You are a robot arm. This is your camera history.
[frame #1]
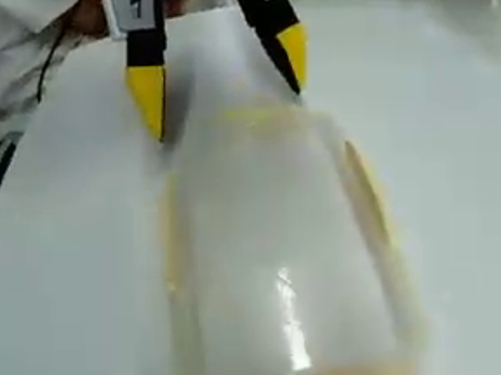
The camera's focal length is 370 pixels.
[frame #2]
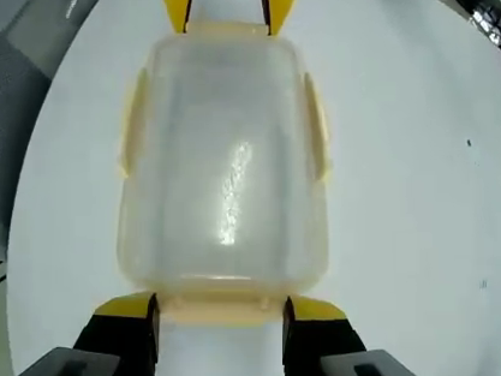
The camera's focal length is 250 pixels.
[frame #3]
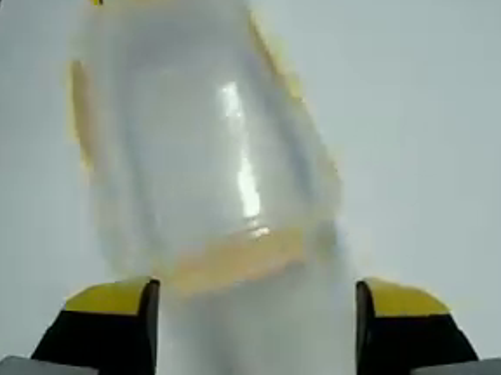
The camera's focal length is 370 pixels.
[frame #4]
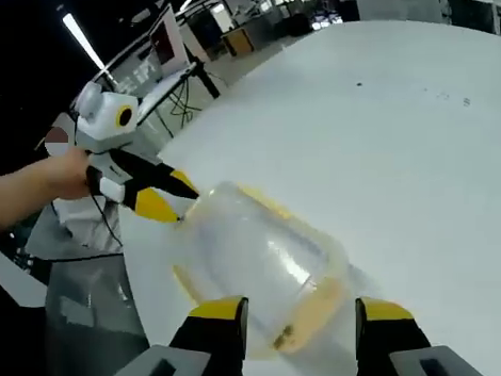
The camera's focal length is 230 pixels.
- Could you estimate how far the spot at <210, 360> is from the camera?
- About 5.4 centimetres.
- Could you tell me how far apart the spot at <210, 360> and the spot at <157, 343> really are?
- About 29.6 centimetres.
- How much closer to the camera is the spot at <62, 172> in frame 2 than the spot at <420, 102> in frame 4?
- 6.6 centimetres.
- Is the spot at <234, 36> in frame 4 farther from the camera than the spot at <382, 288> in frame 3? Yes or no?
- Yes.
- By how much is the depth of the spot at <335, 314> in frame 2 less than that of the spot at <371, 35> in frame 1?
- 25.4 centimetres.
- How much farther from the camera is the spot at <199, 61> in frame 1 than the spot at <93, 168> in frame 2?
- 13.0 centimetres.
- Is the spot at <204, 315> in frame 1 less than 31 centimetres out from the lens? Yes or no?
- Yes.
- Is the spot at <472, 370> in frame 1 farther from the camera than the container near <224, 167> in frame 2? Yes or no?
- No.
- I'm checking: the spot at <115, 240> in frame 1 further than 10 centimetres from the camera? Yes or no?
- Yes.
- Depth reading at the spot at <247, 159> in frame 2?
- About 18.9 centimetres.
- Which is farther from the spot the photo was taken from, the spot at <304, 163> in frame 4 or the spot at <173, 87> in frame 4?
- The spot at <173, 87> in frame 4.
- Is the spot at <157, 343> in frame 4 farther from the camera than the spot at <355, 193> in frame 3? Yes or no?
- Yes.
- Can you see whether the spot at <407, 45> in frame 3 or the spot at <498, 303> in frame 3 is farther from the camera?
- The spot at <407, 45> in frame 3.
